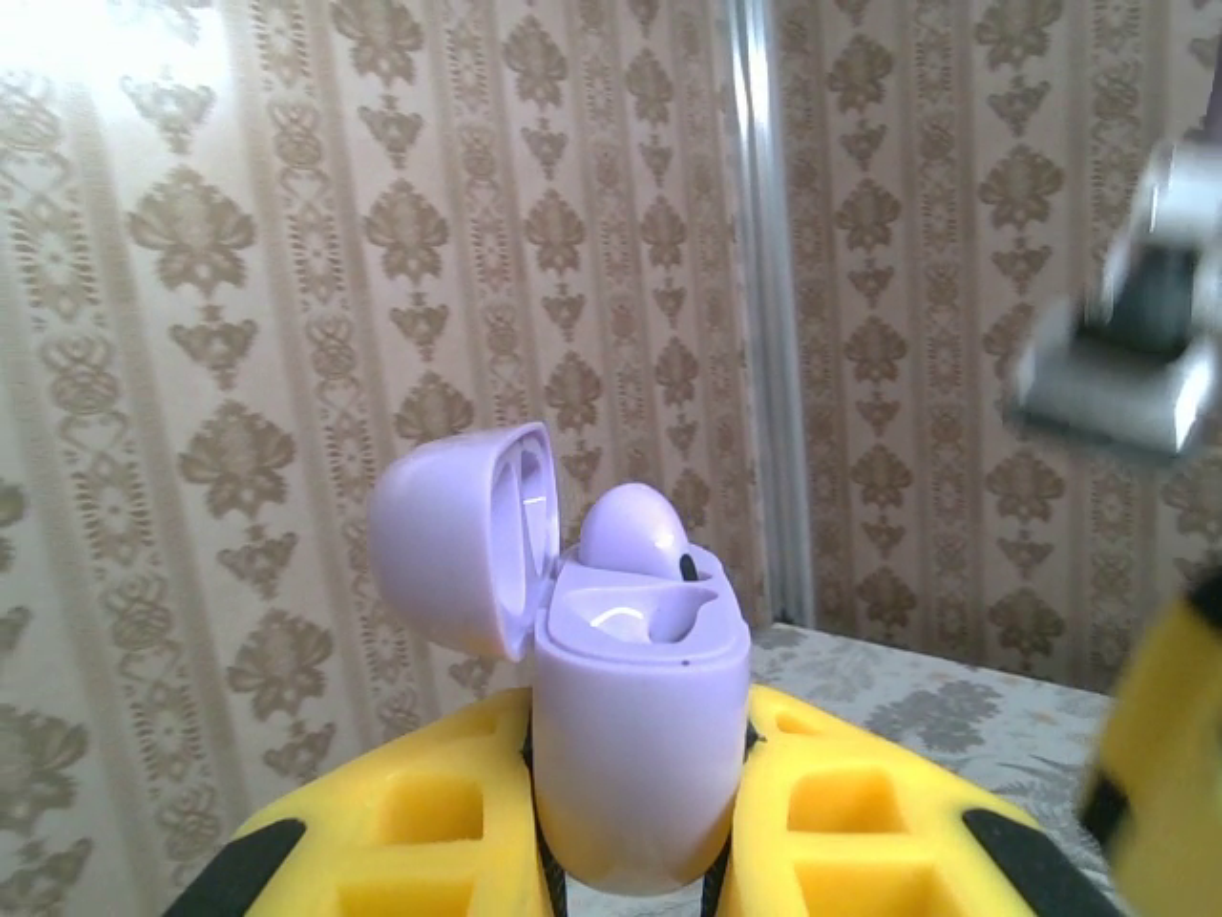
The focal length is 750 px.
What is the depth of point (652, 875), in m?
0.065
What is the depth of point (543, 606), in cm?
7.6
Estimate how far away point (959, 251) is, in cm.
69.4
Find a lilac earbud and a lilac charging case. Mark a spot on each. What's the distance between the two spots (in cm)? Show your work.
Lilac earbud: at (634, 533), depth ~ 8.6 cm
Lilac charging case: at (642, 658), depth ~ 6.2 cm
Difference in the image plane ~ 0.8 cm
Depth difference = 8.6 - 6.2 = 2.4 cm
Straight-line distance = sqrt(difference in the image plane**2 + depth difference**2) = sqrt(0.8**2 + 2.4**2) = 2.5 cm
